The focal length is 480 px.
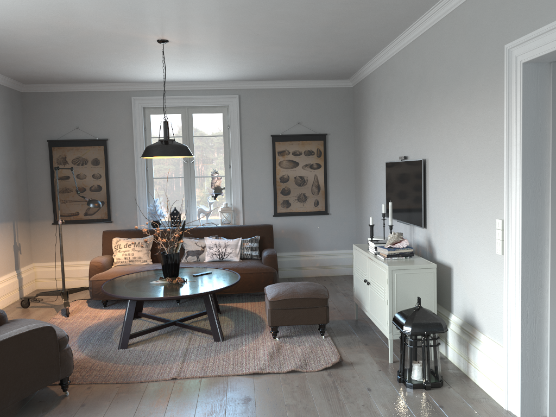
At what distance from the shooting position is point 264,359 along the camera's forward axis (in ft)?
12.4

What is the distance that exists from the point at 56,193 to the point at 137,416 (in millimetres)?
4307

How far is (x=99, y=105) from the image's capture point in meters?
6.48

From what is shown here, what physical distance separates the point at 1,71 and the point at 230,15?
10.8 ft

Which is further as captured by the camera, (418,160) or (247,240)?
(247,240)

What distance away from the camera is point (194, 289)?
4.25 metres

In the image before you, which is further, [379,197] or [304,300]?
[379,197]

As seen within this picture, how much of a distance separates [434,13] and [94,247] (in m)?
5.12

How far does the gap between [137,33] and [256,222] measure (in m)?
3.22

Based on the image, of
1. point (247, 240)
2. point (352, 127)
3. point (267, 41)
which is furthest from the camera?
point (352, 127)

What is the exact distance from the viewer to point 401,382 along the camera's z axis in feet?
11.0

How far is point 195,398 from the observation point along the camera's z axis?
3227 millimetres

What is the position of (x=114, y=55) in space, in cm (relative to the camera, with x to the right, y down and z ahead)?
(-168, -154, 495)

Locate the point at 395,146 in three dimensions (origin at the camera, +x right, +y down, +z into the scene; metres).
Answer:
(1.22, -0.61, 5.01)

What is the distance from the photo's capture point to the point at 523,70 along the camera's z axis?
2711 millimetres

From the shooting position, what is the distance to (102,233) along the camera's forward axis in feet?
21.6

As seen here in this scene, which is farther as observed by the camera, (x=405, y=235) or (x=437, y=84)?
(x=405, y=235)

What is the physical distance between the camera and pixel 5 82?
5883 mm

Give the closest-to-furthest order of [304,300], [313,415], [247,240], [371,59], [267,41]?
[313,415] < [304,300] < [267,41] < [371,59] < [247,240]

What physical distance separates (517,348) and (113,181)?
5342 mm

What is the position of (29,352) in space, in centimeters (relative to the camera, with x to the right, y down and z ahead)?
(-156, 93, 303)

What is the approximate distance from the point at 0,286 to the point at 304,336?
370cm

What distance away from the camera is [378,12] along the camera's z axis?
3.82 m
